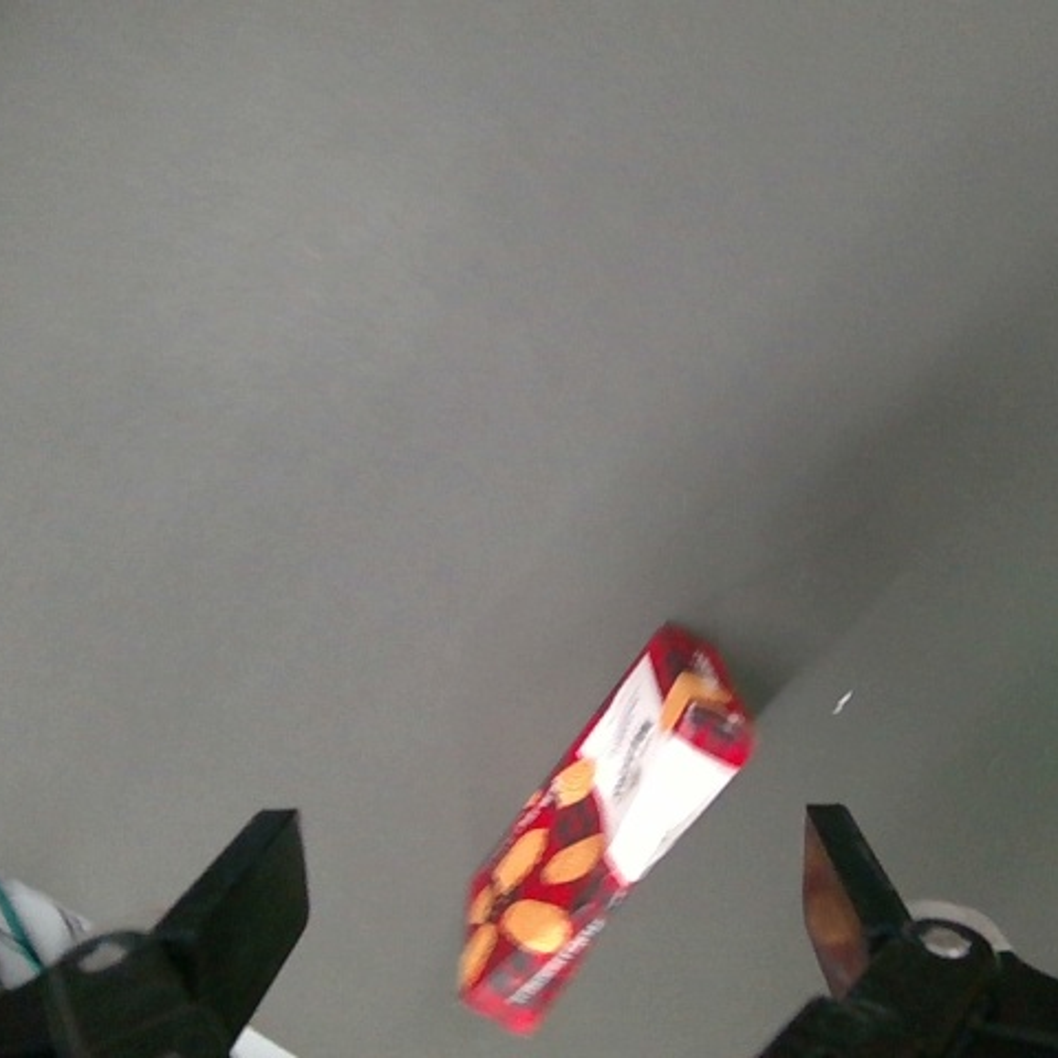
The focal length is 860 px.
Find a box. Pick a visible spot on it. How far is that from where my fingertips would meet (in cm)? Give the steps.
Where the fingertips would meet: at (546, 814), depth ~ 16.3 cm
Box: at (605, 827), depth ~ 44.4 cm
Forward = object depth - fingertip depth = 44.4 - 16.3 = 28.1 cm
Right of the fingertips ~ 0.9 cm
Down from the fingertips ~ 9.7 cm
Total distance = sqrt(forward**2 + right**2 + down**2) = sqrt(28.1**2 + 0.9**2 + 9.7**2) = 29.7 cm
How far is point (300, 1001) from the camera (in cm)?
56.0
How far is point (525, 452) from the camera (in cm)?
46.9
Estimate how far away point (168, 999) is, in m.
0.092
